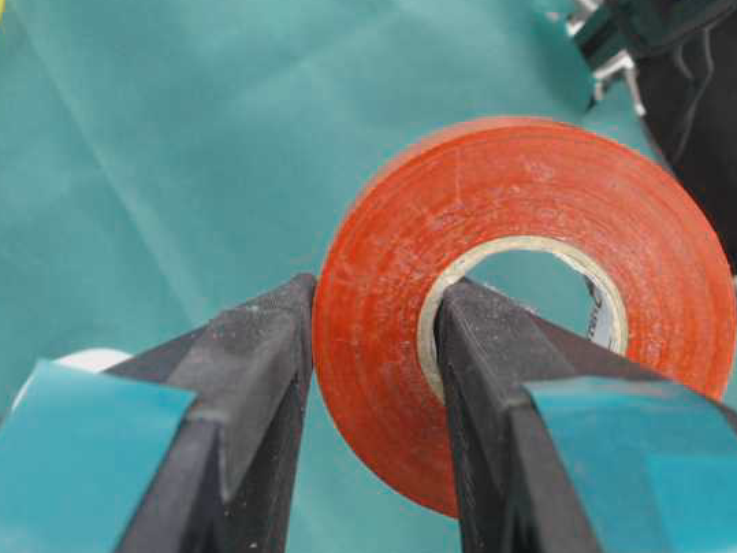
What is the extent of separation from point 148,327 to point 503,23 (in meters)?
0.235

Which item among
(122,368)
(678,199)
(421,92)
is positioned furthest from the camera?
(421,92)

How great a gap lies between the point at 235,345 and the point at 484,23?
350mm

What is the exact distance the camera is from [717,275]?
13.7 centimetres

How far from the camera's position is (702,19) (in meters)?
0.263

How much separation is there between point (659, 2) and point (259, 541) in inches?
8.83

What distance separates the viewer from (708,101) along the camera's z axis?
42.1cm

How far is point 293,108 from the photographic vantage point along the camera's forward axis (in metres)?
0.436

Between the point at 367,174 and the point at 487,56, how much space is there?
3.28 inches

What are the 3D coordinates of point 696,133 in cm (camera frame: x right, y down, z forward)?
(16.1, -7.0, 42.6)

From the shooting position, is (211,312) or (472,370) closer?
(472,370)

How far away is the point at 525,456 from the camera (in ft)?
0.270

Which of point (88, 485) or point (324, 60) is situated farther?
point (324, 60)

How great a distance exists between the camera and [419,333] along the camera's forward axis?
0.145 metres

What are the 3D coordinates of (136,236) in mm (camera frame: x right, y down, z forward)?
(-118, -21, 442)

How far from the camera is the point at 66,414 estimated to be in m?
0.082

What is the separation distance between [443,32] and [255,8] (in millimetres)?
95

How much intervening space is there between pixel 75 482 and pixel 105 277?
385 mm

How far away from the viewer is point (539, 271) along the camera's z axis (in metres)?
0.432

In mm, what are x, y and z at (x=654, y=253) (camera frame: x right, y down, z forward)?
(45, -4, 138)

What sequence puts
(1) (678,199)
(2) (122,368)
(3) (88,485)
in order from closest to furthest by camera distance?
(3) (88,485) < (2) (122,368) < (1) (678,199)

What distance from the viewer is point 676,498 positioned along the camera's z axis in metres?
0.074

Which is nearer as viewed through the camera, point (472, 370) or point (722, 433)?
point (722, 433)
